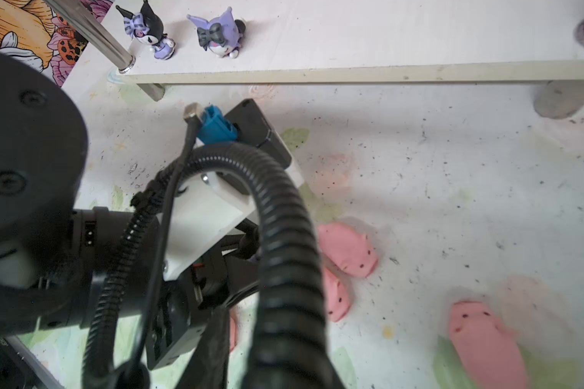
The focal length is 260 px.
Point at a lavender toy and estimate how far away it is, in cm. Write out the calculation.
Position in the image: (145, 26)
Opposite edges: (135, 37), (160, 19)
Span in pixels = sqrt((160 - 135)^2 + (37 - 19)^2) = 31 px
Actual span: about 3.6 cm
Depth = focal length * actual span / span in pixels = 260 * 3.6 / 31 = 30.2 cm
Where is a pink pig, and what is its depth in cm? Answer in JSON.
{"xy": [486, 346], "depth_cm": 15.0}
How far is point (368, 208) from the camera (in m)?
0.23
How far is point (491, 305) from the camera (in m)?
0.17
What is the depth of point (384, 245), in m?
0.21
